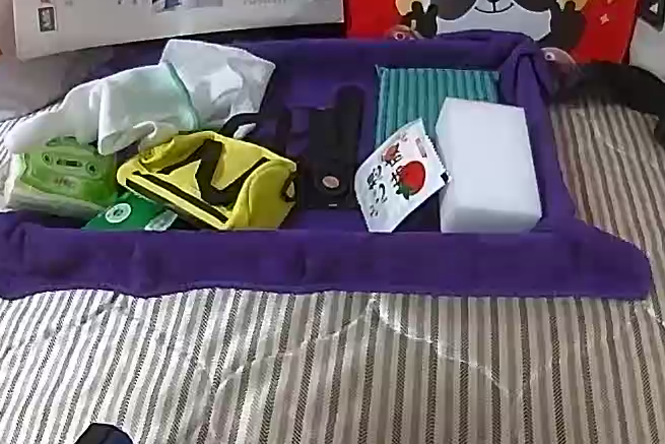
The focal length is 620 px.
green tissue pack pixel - (x=61, y=171)
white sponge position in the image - (x=487, y=161)
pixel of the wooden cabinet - Not visible.
